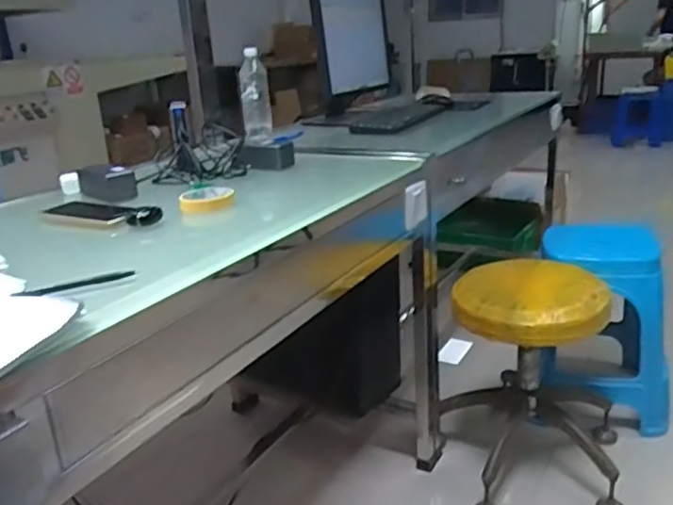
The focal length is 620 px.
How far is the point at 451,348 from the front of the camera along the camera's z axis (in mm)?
2364

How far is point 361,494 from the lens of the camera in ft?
4.313

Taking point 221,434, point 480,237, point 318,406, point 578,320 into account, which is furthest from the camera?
point 480,237

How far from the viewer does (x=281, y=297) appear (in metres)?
0.833

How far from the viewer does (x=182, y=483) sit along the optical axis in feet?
4.933

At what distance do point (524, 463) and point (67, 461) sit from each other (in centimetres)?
108.1

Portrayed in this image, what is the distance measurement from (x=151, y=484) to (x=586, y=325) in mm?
1025

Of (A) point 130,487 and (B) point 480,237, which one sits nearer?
(A) point 130,487

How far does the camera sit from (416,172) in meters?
1.147

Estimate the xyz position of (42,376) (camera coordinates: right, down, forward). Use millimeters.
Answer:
(-252, 106, 530)

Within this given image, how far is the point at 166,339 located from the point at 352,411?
0.808 m

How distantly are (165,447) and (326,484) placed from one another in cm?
41.4

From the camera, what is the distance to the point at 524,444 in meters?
1.403

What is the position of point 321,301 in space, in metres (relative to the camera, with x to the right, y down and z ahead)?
(-0.022, 0.075, 0.940)

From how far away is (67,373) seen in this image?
1.812 ft

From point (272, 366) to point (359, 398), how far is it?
347mm

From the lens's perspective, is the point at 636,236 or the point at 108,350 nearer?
the point at 108,350

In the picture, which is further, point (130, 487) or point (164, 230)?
point (130, 487)

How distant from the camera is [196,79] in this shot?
1.357 metres

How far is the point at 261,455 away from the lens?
4.287 feet

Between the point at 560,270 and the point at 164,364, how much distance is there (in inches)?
35.58

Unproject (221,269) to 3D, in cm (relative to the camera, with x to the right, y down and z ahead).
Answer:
(-13.4, 2.0, 71.9)

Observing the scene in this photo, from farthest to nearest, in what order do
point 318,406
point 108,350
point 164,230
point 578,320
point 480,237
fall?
point 480,237 > point 318,406 > point 578,320 > point 164,230 > point 108,350
